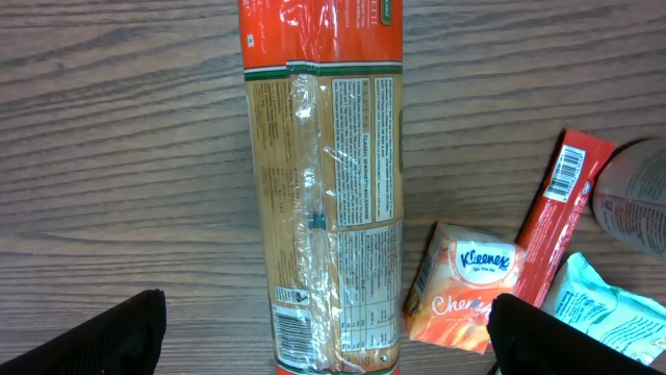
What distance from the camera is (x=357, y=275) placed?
7.39 inches

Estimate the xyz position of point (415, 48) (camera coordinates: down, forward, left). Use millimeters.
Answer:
(-77, 189, -48)

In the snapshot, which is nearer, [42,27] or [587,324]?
[42,27]

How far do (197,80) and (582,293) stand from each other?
26.0cm

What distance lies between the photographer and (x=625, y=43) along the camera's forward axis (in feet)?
0.621

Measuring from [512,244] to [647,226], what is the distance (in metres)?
0.064

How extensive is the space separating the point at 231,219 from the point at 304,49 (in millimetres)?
117

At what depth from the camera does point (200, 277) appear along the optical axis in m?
0.226

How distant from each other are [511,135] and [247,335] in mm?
221

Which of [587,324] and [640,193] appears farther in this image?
[587,324]

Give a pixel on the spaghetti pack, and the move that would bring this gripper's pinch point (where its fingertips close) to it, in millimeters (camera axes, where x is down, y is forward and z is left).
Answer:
[328,188], offset (-34, 77, 1)

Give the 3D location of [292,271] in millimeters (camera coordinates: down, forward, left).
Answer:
(48, 192, 21)

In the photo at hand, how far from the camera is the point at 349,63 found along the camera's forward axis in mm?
154

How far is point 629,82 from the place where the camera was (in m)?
0.195

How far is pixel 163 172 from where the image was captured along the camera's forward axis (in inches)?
8.13

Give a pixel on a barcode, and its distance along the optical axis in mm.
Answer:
[293, 323], 202 mm

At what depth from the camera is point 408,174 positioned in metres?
0.209

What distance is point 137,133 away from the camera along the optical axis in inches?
7.88
